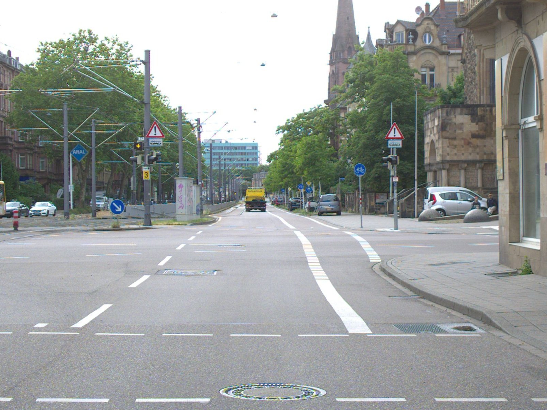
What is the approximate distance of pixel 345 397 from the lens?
8.61 metres

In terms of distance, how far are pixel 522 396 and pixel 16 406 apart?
3636 mm

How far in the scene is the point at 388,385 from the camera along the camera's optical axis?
8995 millimetres

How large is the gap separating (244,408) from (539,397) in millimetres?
2187

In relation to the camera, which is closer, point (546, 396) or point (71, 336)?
point (546, 396)

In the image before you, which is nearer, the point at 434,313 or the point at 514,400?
the point at 514,400

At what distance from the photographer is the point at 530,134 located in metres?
21.0

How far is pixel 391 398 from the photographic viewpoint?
27.8 feet

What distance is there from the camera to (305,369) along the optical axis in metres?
9.91

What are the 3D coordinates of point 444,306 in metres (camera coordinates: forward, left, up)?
(16.53, -2.40, -1.42)

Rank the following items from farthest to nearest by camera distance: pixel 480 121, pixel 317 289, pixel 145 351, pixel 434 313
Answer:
pixel 480 121 > pixel 317 289 > pixel 434 313 > pixel 145 351

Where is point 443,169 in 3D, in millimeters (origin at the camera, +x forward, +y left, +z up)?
(77329, -11240, 2313)

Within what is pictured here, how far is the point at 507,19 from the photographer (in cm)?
2149

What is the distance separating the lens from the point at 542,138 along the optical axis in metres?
21.0

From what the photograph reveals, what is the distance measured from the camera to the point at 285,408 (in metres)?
7.99

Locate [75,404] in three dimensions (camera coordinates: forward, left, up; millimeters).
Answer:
(8126, 1378, -1378)

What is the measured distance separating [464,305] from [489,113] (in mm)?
57855

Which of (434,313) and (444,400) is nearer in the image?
(444,400)

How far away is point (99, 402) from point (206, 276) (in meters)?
13.6

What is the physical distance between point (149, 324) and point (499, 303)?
4.72 meters

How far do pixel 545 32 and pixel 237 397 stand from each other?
477 inches

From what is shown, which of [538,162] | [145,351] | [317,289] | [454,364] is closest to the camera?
[454,364]

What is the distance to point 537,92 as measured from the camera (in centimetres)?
2086
